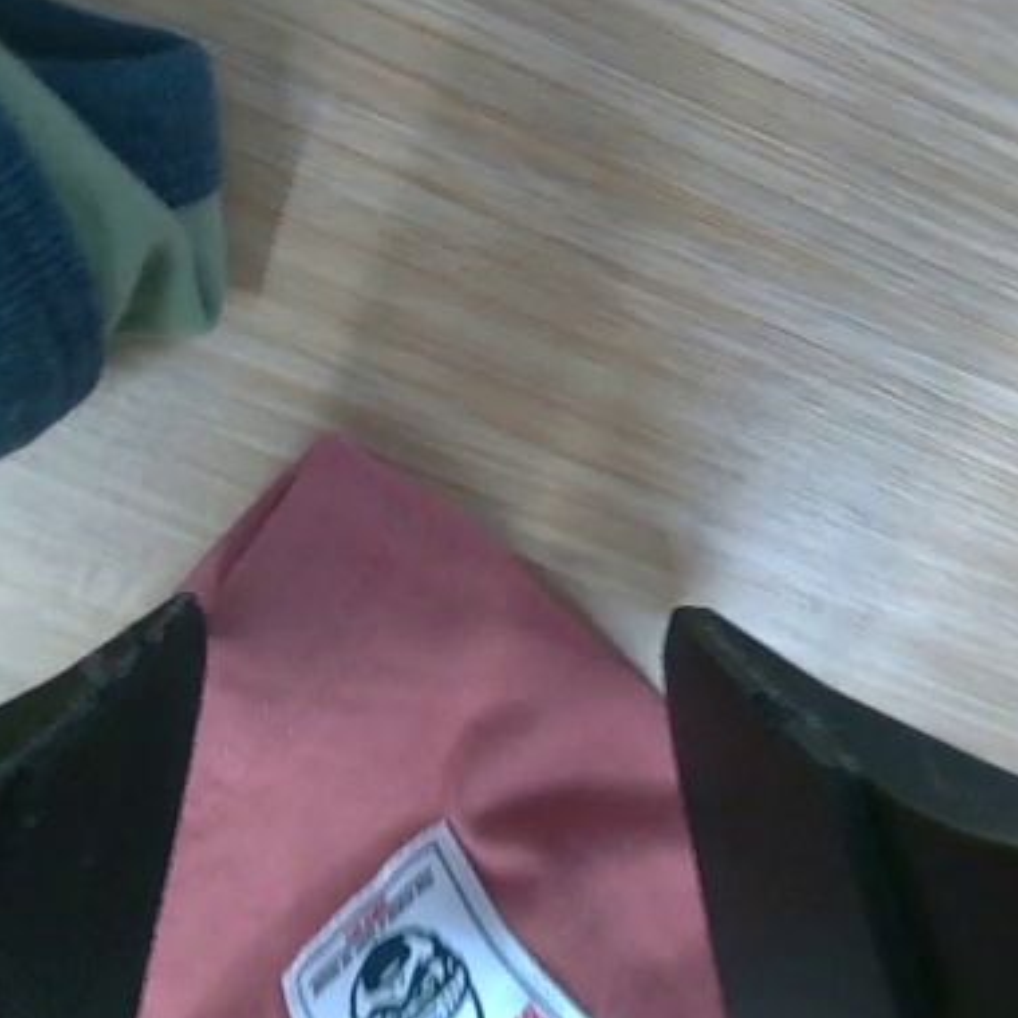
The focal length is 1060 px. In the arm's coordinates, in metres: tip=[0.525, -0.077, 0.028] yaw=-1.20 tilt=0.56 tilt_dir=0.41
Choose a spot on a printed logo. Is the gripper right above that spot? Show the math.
Printed logo: at (419, 1005)
Going straight down, the gripper lands at: (444, 594)
Gap right in the picture ≈ -0.003 m
Gap up in the picture ≈ -0.066 m
Picture right, in the arm's axes = (cos(yaw), sin(yaw)) = (cos(-1.20), sin(-1.20)) = (0.362, -0.932)
Picture up, in the arm's axes = (-sin(yaw), cos(yaw)) = (0.932, 0.362)
Move = gap right × picture right + gap up × picture up = -0.003 × (0.362, -0.932) + (-0.066) × (0.932, 0.362) = (-0.063, -0.021) m
Goal = tip + move = (0.525, -0.077) + (-0.063, -0.021) = (0.462, -0.098) m
Length of the move = √((-0.063)² + (-0.021)²) = 0.066 m
Lined up (within 0.02 m)? 0.066 ≥ 0.02, so no
